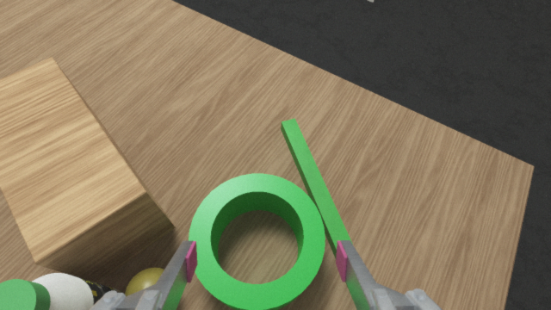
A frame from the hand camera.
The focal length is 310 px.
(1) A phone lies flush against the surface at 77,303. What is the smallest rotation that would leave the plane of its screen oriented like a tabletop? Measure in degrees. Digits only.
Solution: 64
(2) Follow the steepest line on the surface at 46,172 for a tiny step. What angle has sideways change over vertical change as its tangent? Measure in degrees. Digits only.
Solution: 90
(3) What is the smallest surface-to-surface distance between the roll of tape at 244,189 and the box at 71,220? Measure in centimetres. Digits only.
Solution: 2.7
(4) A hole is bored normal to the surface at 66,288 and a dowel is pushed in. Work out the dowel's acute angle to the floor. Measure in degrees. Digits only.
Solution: 25
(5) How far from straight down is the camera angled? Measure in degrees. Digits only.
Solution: 30
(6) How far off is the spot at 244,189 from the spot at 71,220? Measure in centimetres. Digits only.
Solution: 12.8
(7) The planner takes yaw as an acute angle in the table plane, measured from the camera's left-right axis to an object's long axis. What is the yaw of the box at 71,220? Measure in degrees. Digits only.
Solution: 50
